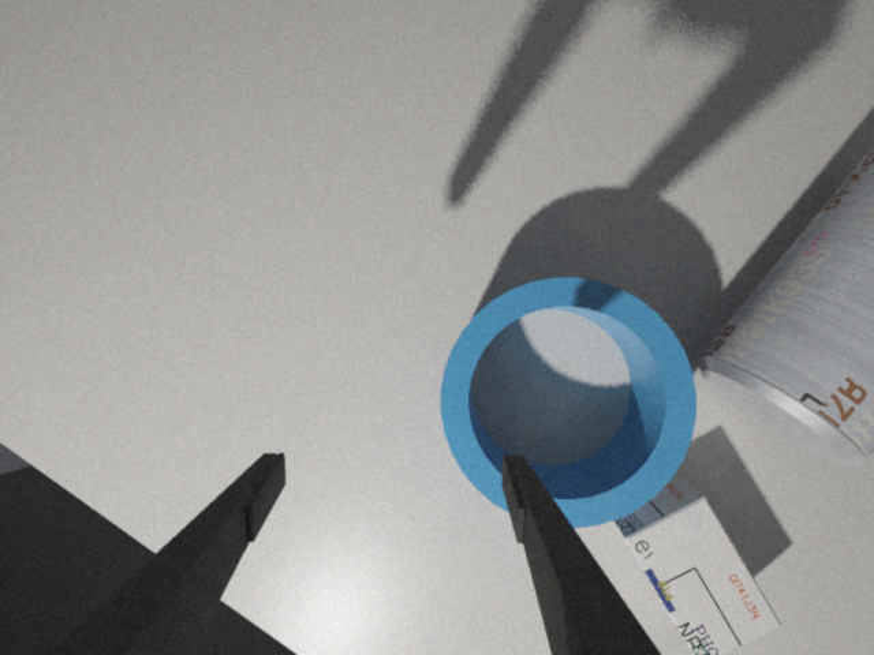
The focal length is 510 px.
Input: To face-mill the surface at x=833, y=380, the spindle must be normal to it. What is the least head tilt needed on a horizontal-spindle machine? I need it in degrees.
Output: ~77°
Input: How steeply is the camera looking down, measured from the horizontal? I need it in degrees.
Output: ~84°
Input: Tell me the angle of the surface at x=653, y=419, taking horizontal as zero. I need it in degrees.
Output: ~90°
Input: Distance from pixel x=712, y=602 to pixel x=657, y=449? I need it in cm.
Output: ~7.4cm
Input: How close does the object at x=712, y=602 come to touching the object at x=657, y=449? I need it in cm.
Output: ~1.6cm
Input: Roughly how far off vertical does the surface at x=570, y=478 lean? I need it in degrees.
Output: ~0°
